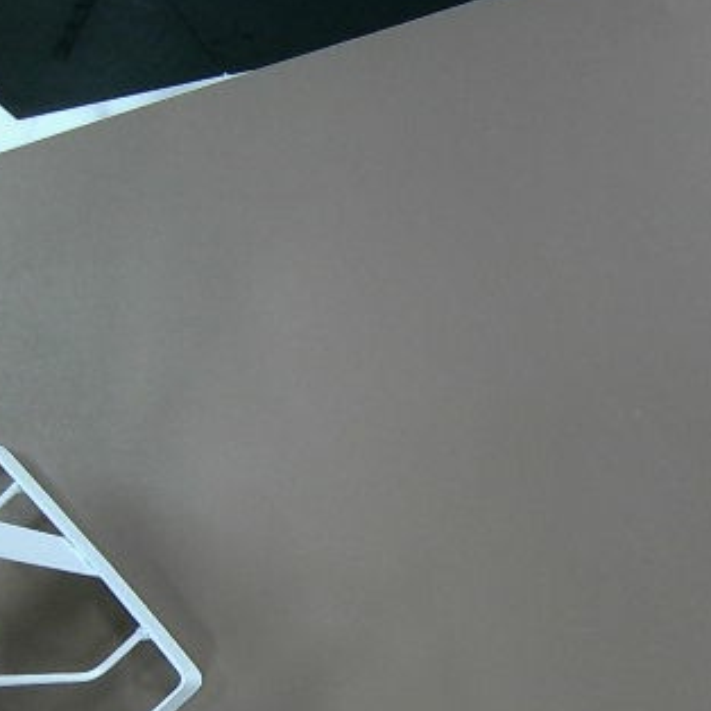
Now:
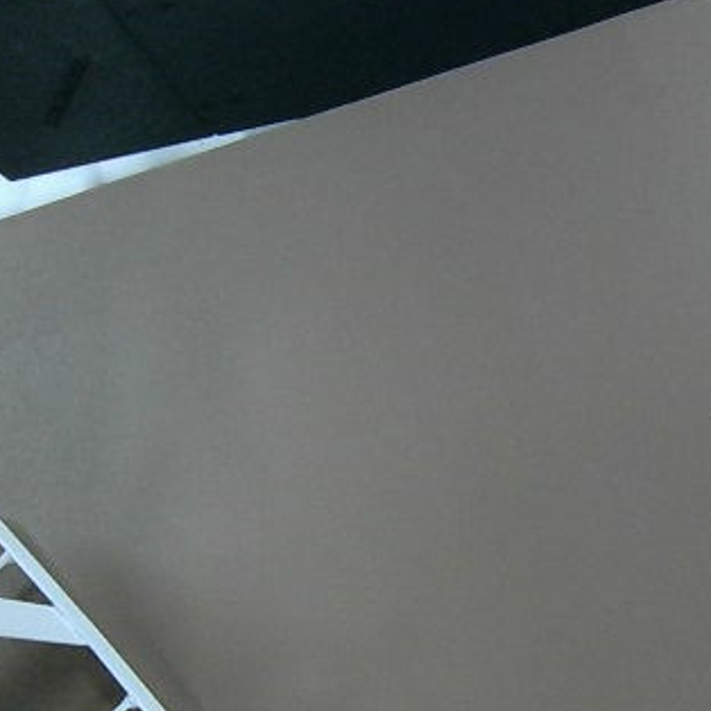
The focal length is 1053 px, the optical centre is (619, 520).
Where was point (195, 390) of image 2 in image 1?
[209, 321]
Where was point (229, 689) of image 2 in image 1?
[243, 624]
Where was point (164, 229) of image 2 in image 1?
[178, 158]
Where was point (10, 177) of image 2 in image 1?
[17, 116]
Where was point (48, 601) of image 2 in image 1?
[58, 531]
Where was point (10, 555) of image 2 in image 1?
[19, 486]
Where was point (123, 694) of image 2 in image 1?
[135, 625]
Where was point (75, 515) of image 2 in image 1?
[86, 447]
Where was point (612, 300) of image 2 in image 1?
[636, 232]
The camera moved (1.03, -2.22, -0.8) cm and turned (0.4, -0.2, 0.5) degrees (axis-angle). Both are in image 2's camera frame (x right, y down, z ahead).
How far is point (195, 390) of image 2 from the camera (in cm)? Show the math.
Match in image 1: (209, 321)
Lens distortion: small
With the camera's turn undone = (209, 321) rotated by (-0.4, 0.2, -0.5) degrees = (212, 332)
Shift in y = 332 - 390 = -58 px
Pixels from centre = 332 - 520 = -188 px
Depth = (focal length × move down - pixels from centre × move ahead) / shift = (1053 × (-2.22) - (-188) × (-0.8)) / (-58) = (-2337.66 - 150.4) / (-58) = -2488.06 / (-58) = 42.9 cm
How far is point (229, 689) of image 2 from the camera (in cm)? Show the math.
Match in image 1: (243, 624)
Lens distortion: small
With the camera's turn undone = (243, 624) rotated by (-0.4, 0.2, -0.5) degrees = (248, 635)
Shift in y = 635 - 689 = -54 px
Pixels from centre = 635 - 520 = 115 px
Depth = (focal length × move down - pixels from centre × move ahead) / shift = (1053 × (-2.22) - 115 × (-0.8)) / (-54) = (-2337.66 - (-92)) / (-54) = -2245.66 / (-54) = 41.6 cm
